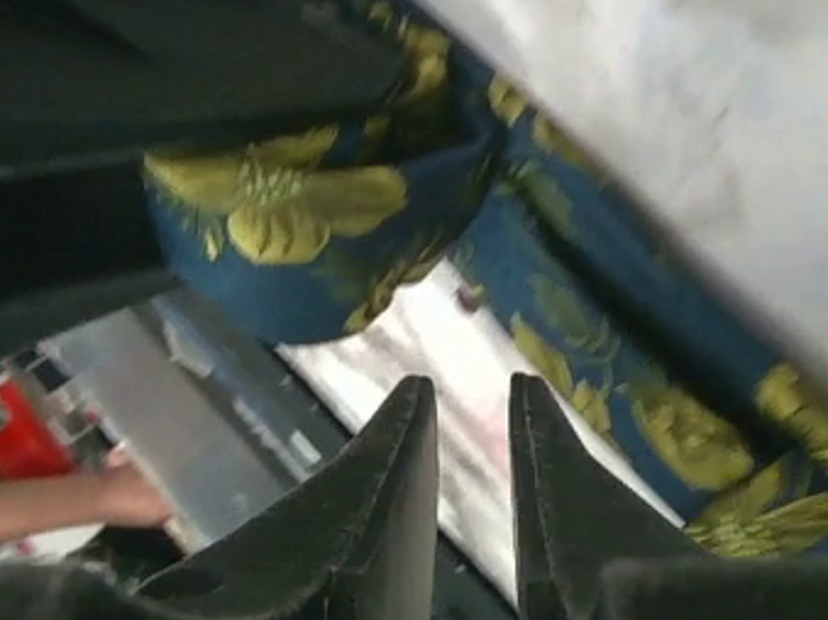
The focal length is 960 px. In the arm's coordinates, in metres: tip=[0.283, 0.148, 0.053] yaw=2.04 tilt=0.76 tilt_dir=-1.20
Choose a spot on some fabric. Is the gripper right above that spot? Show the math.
Fabric: at (301, 228)
Spot straight below the gripper: (616, 274)
Offset right in the image ≈ -0.035 m
Offset up in the image ≈ 0.015 m
Image right, in the arm's axes = (cos(yaw), sin(yaw)) = (cos(2.04), sin(2.04)) = (-0.452, 0.892)
Image up, in the arm's axes = (-sin(yaw), cos(yaw)) = (-0.892, -0.452)
Move = offset right × image right + offset up × image up = -0.035 × (-0.452, 0.892) + 0.015 × (-0.892, -0.452) = (0.002, -0.038) m
New position = tip + move = (0.283, 0.148) + (0.002, -0.038) = (0.285, 0.110) m
Distance to move = √(0.002² + (-0.038)²) = 0.038 m
Lined up (within 0.02 m)? 0.038 ≥ 0.02, so no
